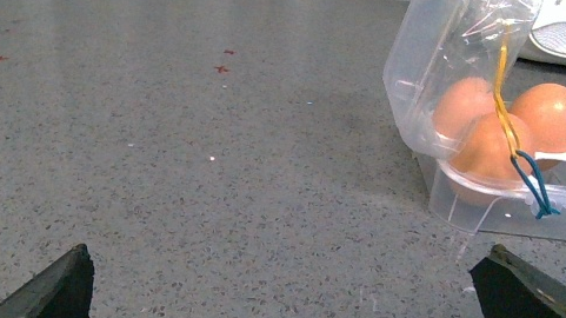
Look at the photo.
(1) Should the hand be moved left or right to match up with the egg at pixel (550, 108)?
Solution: right
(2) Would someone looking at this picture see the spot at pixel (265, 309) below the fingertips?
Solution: yes
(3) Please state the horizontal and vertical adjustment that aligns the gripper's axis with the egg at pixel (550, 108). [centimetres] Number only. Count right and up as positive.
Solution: 18, -4
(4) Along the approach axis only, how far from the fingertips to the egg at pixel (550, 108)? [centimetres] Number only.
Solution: 18
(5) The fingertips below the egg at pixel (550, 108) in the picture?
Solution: yes
